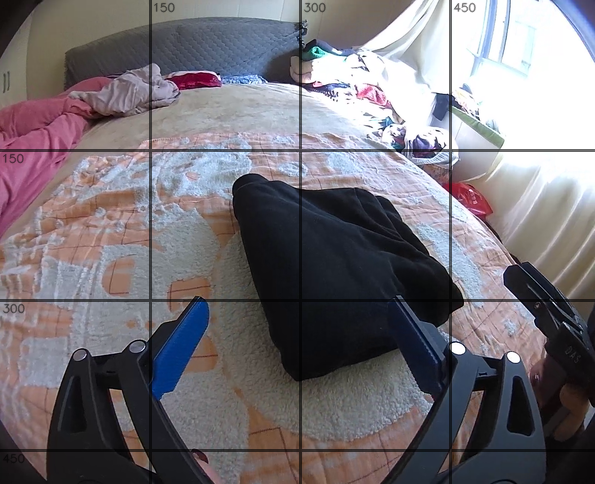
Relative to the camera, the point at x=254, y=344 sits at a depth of 19 cm.
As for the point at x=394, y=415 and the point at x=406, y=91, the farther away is the point at x=406, y=91.
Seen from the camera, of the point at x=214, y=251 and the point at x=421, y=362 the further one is the point at x=214, y=251.
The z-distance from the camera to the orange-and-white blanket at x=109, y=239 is 24 cm.
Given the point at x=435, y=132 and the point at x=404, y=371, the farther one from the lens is the point at x=435, y=132.
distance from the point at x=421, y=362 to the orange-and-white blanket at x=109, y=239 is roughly 35 cm
